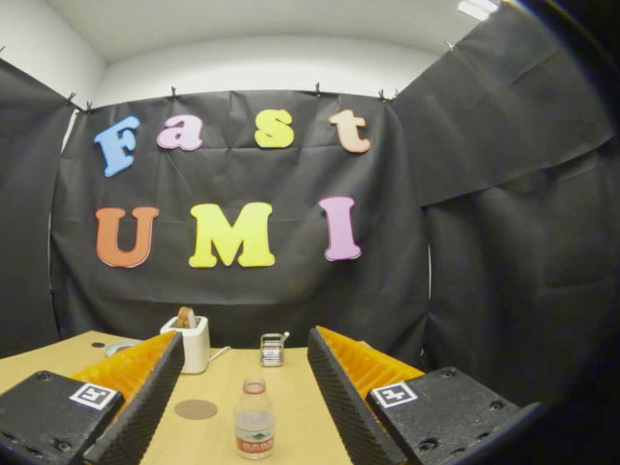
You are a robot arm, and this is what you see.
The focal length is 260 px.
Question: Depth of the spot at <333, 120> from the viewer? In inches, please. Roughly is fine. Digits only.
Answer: 49

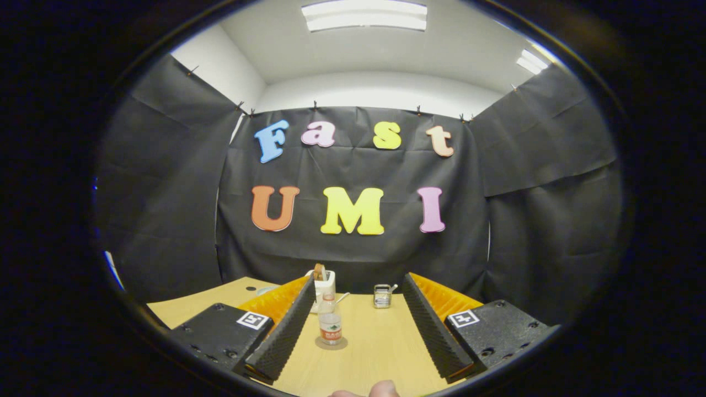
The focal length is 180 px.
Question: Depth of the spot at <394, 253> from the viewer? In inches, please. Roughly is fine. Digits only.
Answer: 37

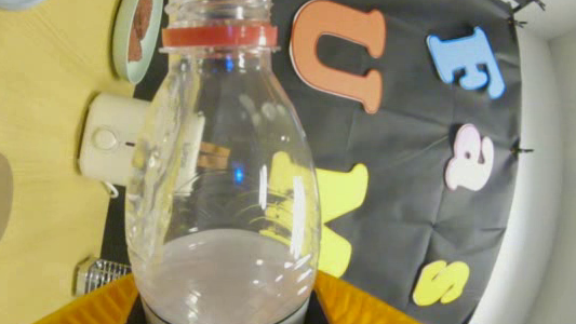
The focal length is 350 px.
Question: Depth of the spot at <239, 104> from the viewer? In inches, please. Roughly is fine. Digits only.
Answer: 4

